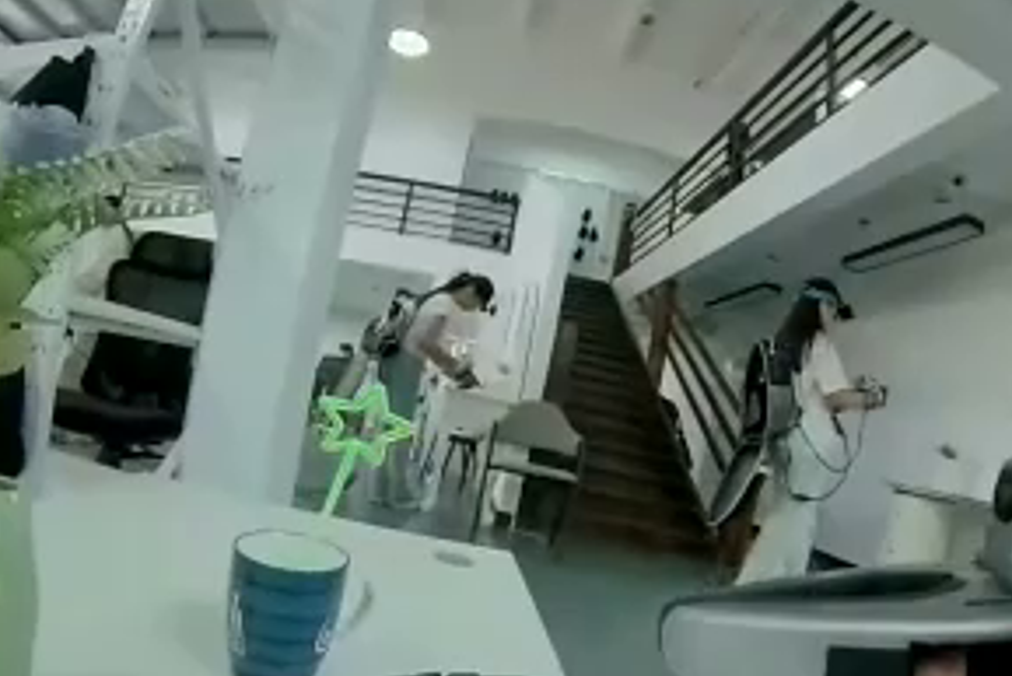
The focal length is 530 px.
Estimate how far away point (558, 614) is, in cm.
223.5
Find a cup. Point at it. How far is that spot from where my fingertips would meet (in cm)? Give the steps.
Where the fingertips would meet: pixel (475, 658), depth ≈ 11.0 cm
Cup: pixel (285, 579), depth ≈ 33.9 cm
Ahead = object depth − fingertip depth = 33.9 − 11.0 = 22.9 cm
Right of the fingertips ≈ -11.1 cm
Down from the fingertips ≈ 5.7 cm
Straight-line distance = √(ahead² + right² + down²) = √(22.9² + (-11.1)² + 5.7²) = 26.1 cm
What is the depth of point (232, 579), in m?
0.351
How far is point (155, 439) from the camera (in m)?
1.938
